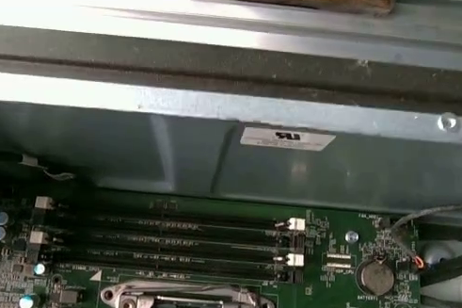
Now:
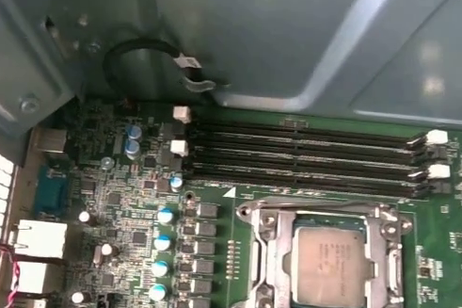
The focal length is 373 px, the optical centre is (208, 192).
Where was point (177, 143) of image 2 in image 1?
[35, 235]
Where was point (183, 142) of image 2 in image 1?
[41, 234]
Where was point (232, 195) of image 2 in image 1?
[98, 278]
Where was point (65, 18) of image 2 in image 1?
out of view
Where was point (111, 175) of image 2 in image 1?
out of view
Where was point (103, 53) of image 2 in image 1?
out of view
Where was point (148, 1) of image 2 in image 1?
out of view
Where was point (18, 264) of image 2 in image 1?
out of view
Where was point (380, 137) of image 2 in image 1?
[248, 219]
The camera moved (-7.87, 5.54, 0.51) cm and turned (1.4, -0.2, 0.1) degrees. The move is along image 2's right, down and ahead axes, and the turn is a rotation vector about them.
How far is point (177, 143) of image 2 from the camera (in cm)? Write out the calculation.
Same point in image 1: (35, 235)
Lens distortion: small
With the camera's turn undone = (35, 235) rotated by (-1.4, 0.2, -0.1) degrees = (36, 244)
Shift in x = 36 - 177 = -141 px
Pixels from centre = 36 - 208 = -172 px
Depth = (focal length × move right - pixels from centre × move ahead) / shift = (373 × (-7.87) - (-172) × 0.51) / (-141) = (-2935.51 - (-87.72)) / (-141) = -2847.79 / (-141) = 20.2 cm
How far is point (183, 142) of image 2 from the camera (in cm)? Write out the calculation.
Same point in image 1: (41, 234)
Lens distortion: small
With the camera's turn undone = (41, 234) rotated by (-1.4, 0.2, -0.1) degrees = (42, 243)
Shift in x = 42 - 183 = -141 px
Pixels from centre = 42 - 208 = -166 px
Depth = (focal length × move right - pixels from centre × move ahead) / shift = (373 × (-7.87) - (-166) × 0.51) / (-141) = (-2935.51 - (-84.66)) / (-141) = -2850.85 / (-141) = 20.2 cm
